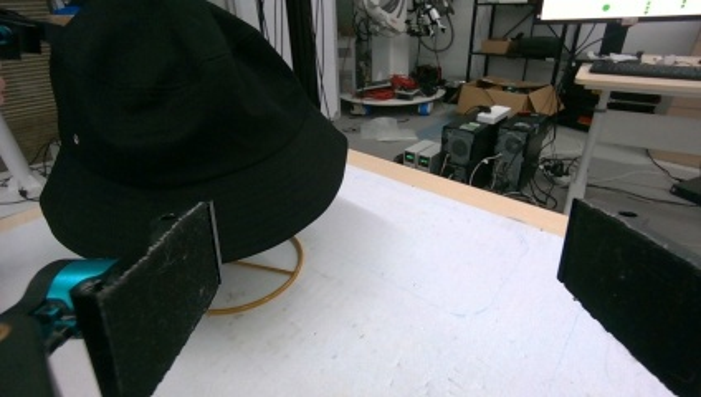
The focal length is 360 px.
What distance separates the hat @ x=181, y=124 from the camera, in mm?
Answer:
266 millimetres
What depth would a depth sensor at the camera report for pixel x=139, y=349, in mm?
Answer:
61 millimetres
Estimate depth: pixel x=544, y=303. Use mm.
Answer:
362 millimetres
